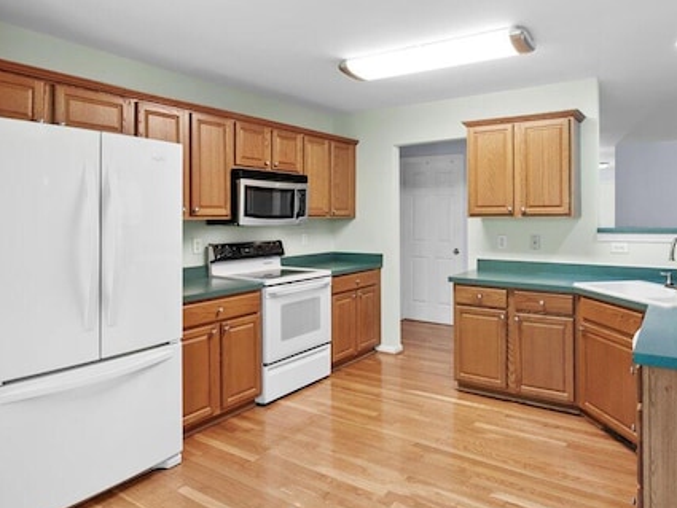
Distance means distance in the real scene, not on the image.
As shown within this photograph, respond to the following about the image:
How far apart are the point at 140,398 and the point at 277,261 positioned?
6.55 feet

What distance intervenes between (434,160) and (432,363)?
8.65 feet

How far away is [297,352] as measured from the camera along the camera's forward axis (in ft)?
12.5

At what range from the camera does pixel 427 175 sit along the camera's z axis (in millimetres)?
5878

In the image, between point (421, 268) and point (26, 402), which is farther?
point (421, 268)

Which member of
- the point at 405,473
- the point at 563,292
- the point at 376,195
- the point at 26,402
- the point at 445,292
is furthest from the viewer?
the point at 445,292

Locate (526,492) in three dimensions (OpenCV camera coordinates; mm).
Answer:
(930, 1164, 2316)

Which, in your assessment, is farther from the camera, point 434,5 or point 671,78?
point 671,78

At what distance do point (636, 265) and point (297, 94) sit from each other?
123 inches

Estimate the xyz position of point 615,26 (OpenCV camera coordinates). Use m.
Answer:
(1.60, -1.31, 2.48)

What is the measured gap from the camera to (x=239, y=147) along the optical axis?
368 cm

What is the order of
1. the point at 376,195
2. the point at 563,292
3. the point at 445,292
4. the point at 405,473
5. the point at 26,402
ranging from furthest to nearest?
the point at 445,292 > the point at 376,195 > the point at 563,292 > the point at 405,473 > the point at 26,402

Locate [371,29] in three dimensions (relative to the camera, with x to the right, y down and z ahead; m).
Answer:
(0.20, -1.31, 2.64)

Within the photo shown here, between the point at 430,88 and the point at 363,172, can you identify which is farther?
the point at 363,172

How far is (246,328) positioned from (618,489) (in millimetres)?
2400

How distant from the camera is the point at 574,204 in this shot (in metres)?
3.47

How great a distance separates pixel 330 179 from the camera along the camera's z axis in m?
4.60

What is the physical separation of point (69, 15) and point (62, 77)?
33 centimetres

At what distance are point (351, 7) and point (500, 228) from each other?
2402 millimetres

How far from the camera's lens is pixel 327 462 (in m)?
2.72

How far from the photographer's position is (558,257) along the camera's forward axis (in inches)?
147

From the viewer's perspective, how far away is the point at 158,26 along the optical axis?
8.85 ft

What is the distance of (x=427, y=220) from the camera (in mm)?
5917
